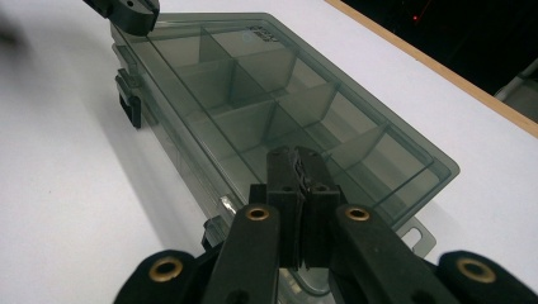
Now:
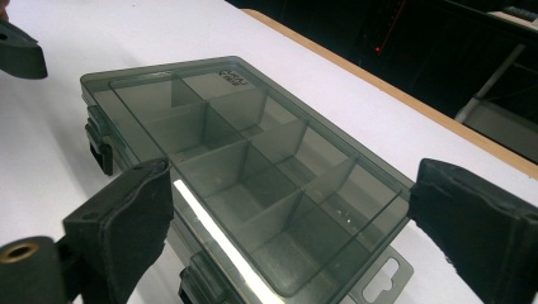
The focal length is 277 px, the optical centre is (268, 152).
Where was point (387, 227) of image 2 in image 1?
[411, 199]
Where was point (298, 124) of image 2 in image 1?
[327, 88]
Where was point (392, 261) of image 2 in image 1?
[415, 231]
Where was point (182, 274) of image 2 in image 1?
[205, 224]
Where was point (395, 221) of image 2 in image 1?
[420, 193]
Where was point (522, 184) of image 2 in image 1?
out of view
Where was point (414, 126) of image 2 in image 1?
[449, 99]
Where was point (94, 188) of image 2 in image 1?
[124, 139]
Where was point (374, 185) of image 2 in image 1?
[403, 156]
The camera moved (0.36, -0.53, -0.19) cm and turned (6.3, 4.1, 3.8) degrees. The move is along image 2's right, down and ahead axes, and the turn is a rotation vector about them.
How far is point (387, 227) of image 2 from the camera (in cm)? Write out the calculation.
Same point in image 1: (411, 199)
Lens distortion: small
Without the rotation = (411, 199) rotated by (-6.3, -4.1, -3.8) degrees = (393, 220)
Parallax in y = 220 - 227 = -7 px, too small to triangulate
Depth by eye ≈ 14.7 cm
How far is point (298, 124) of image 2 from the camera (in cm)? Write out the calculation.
Same point in image 1: (327, 88)
Lens distortion: small
Without the rotation = (327, 88) rotated by (-6.3, -4.1, -3.8) degrees = (302, 117)
Parallax in y = 117 - 124 = -7 px, too small to triangulate
Depth by eye ≈ 21.0 cm
